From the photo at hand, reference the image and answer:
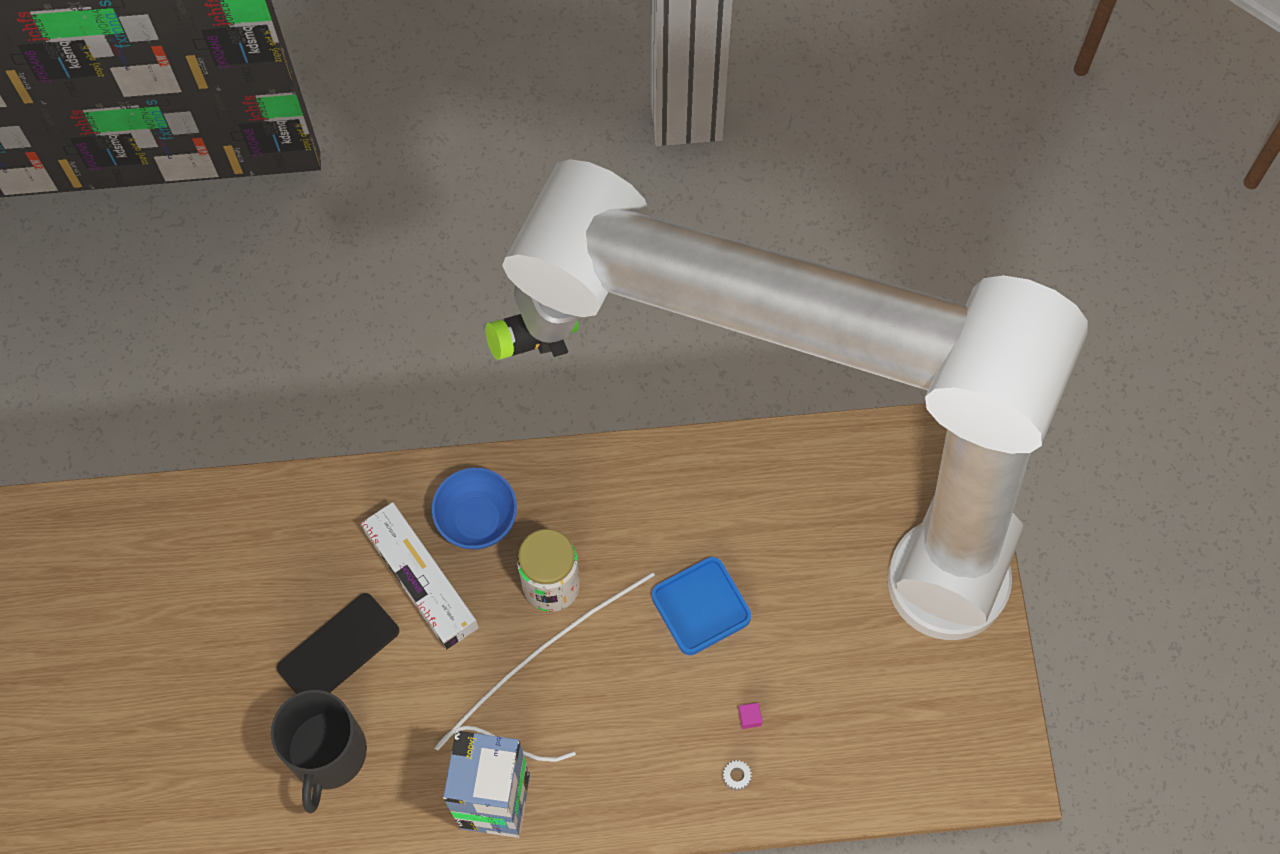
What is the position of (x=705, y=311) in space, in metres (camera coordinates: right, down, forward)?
(0.063, -0.111, 1.811)

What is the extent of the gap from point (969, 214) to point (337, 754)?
1765mm

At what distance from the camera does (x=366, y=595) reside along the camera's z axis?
224.3 cm

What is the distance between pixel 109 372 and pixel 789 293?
1.923 metres

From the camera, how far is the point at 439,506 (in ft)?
7.427

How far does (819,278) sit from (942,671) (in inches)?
25.97

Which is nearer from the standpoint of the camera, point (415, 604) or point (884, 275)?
point (415, 604)

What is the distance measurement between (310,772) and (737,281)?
75.0 centimetres

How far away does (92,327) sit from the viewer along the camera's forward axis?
337.3cm

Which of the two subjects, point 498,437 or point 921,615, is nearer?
point 921,615

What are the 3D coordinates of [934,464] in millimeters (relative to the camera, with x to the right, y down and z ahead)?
(362, 46, 2309)

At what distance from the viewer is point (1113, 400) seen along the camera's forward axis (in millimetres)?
3312

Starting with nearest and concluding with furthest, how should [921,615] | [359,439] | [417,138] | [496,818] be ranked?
1. [496,818]
2. [921,615]
3. [359,439]
4. [417,138]

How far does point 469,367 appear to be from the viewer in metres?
3.341

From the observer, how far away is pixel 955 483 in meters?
1.872

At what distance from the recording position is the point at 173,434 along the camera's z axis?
329.7cm

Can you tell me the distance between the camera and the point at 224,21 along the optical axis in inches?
118.77
